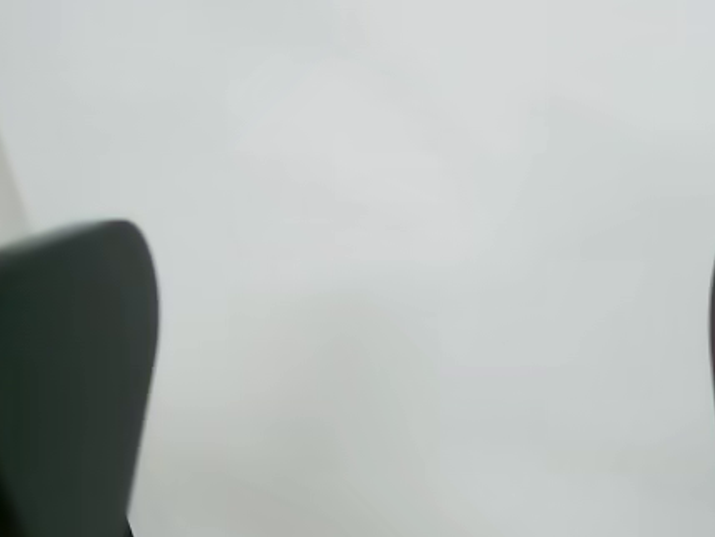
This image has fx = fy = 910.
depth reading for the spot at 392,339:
0.256 m
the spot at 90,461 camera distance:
0.096 m
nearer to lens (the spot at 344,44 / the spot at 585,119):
The spot at 585,119
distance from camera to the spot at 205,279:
0.304 m
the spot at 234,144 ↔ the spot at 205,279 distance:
0.048 m
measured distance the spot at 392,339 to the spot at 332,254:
0.031 m
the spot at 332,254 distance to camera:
0.266 m
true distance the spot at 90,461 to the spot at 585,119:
0.147 m
